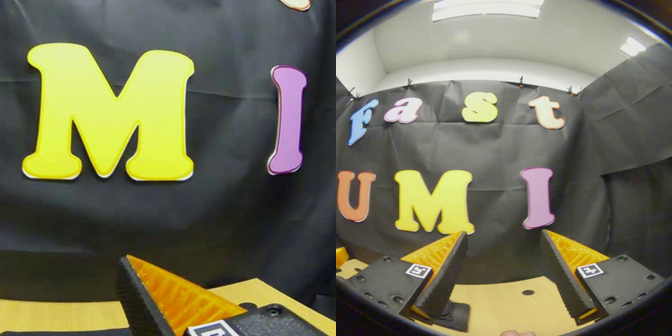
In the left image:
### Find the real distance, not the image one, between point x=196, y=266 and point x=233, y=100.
around 44 centimeters

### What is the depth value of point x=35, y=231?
around 50 centimeters

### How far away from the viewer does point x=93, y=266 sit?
around 56 centimeters

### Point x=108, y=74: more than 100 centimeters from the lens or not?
no

